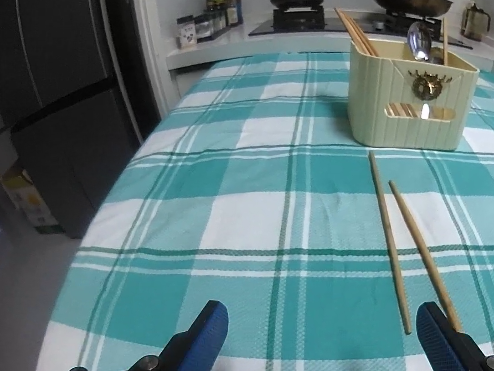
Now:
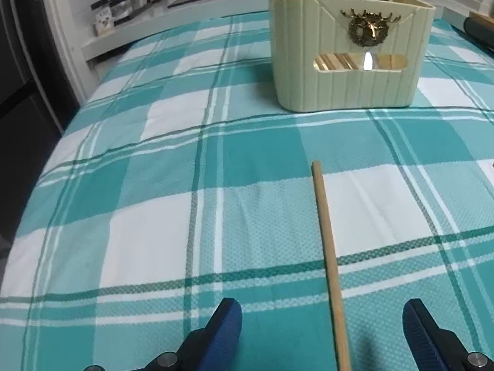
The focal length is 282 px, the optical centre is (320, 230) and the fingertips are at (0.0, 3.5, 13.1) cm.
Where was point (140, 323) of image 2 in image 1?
[234, 276]
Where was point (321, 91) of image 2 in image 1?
[388, 131]
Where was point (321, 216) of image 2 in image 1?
[384, 221]
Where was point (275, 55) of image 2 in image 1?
[353, 99]
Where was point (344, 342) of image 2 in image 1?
[403, 302]
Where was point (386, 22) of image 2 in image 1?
[440, 82]
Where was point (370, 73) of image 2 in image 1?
[426, 121]
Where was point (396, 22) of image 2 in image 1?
[448, 82]
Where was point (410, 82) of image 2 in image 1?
[456, 131]
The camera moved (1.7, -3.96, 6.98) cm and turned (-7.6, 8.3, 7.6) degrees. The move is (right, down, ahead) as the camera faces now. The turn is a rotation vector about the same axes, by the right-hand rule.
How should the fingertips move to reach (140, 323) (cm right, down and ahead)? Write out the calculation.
Same point in image 1: (234, 276)
Lens distortion: too large to triangulate
Depth by eye ≈ 14.8 cm
Right of the camera ≈ -11.7 cm
Down from the camera ≈ 6.1 cm
Offset = (right, down, depth) − fingertips = (-11.7, 6.1, 14.8) − (0.0, 3.5, 13.1) = (-11.7, 2.6, 1.7) cm
Between the fingers? no
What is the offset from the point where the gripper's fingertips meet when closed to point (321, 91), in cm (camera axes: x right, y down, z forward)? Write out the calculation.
Same point in image 1: (388, 131)
Lens distortion: too large to triangulate
Depth by eye ≈ 25.3 cm
Right of the camera ≈ 0.1 cm
Down from the camera ≈ -13.6 cm
Offset = (right, down, depth) − fingertips = (0.1, -13.6, 25.3) − (0.0, 3.5, 13.1) = (0.1, -17.1, 12.2) cm
Between the fingers? no
